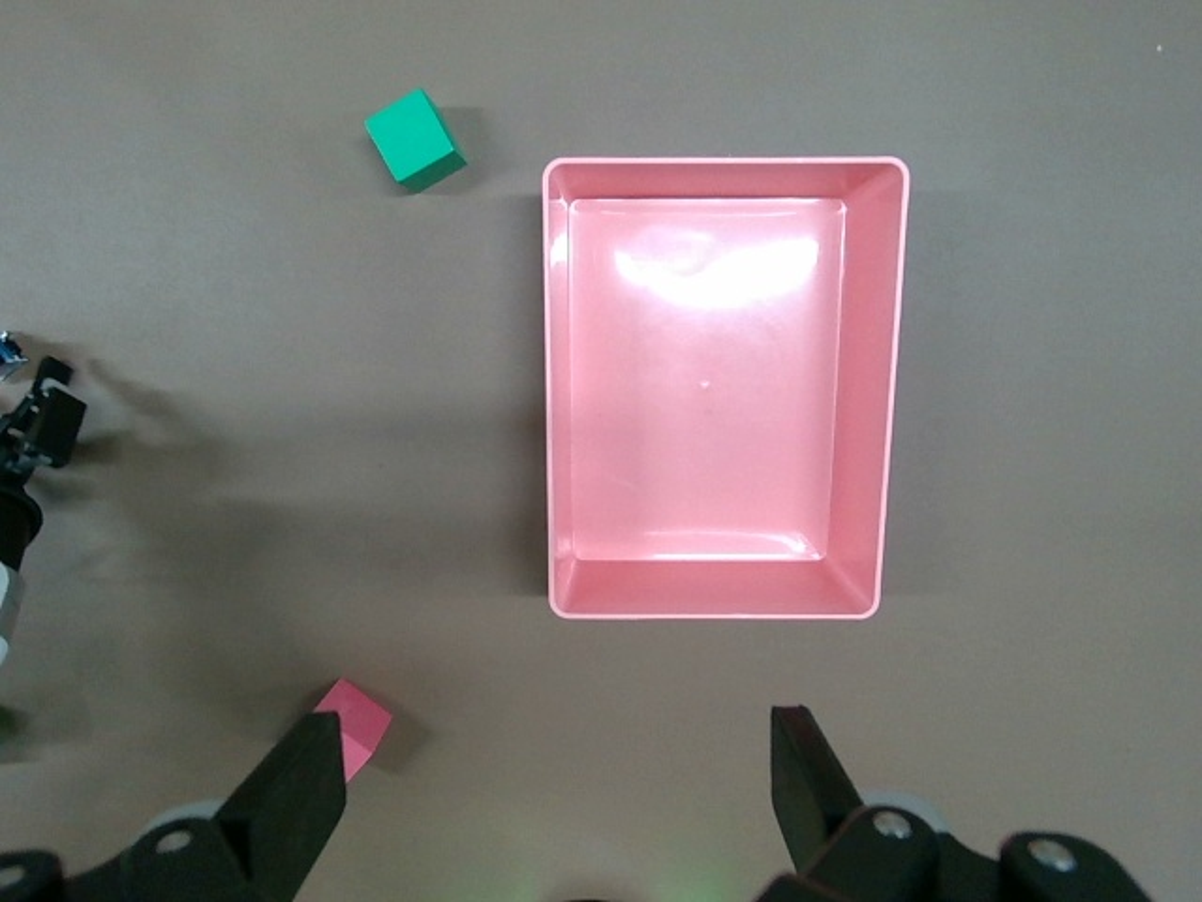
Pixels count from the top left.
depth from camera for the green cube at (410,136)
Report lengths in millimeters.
519 millimeters
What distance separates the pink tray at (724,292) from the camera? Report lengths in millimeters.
581 millimeters
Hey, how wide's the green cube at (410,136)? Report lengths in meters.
0.051 meters
